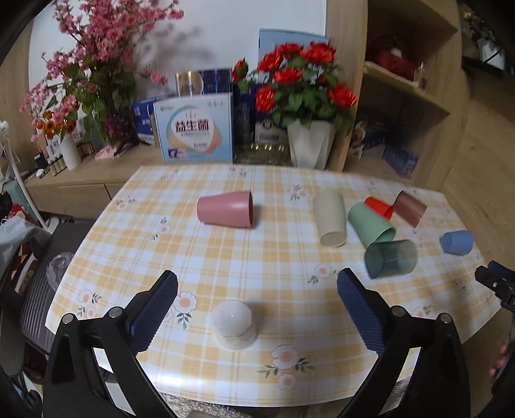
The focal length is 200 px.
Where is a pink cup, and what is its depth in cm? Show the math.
Pixel: (228, 209)
Edge pixels: (224, 193), (224, 225)
Apparent size = 225 − 193 = 32 px
Physical size ≈ 6.2 cm
Distance = focal length × physical size ÷ apparent size = 200 × 6.2 ÷ 32 = 38.8 cm
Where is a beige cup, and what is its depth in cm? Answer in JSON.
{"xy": [330, 212], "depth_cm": 36.2}
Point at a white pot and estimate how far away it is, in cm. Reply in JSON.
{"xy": [310, 145], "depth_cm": 55.7}
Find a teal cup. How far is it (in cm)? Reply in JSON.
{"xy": [372, 228], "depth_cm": 33.2}
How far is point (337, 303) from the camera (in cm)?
27.9
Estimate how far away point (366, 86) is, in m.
0.653
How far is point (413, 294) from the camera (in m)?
0.272
